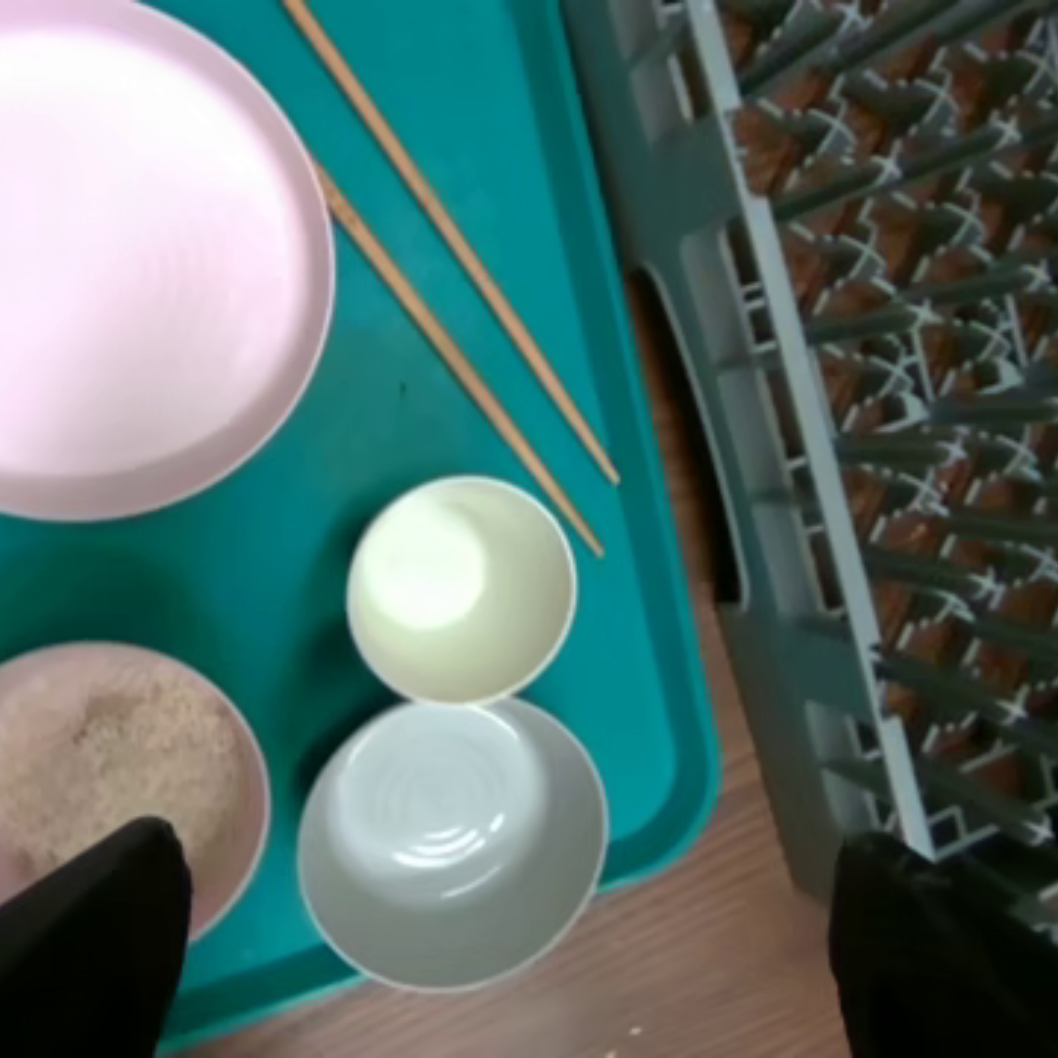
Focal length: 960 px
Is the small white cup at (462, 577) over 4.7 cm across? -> yes
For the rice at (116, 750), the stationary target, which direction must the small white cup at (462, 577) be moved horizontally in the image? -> left
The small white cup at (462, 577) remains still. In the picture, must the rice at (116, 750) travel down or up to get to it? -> up
